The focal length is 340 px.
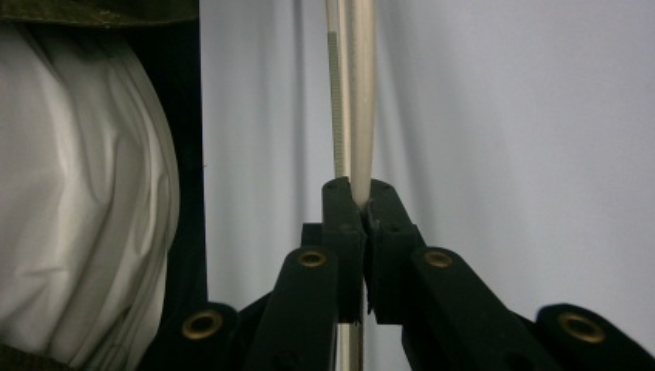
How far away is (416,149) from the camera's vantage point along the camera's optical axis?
25.2cm

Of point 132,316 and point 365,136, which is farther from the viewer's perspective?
point 132,316

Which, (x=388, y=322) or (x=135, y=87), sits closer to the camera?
(x=388, y=322)

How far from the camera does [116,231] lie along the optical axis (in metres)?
0.244

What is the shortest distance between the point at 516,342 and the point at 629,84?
1.041 ft

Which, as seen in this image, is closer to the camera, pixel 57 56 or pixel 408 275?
pixel 408 275

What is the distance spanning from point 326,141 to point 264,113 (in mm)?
53

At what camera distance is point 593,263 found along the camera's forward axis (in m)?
0.230

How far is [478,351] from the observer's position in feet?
0.166

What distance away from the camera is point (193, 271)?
286 millimetres

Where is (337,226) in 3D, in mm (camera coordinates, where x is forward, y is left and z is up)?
(83, -3, -10)

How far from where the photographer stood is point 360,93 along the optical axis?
90mm

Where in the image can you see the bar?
(351, 93)

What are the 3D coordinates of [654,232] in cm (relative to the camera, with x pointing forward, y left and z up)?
(23.5, -23.0, -3.4)

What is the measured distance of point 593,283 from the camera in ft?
0.743

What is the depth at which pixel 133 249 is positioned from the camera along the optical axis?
249 millimetres

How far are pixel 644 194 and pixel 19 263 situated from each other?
16.36 inches

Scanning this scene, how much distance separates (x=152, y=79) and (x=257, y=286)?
0.750ft
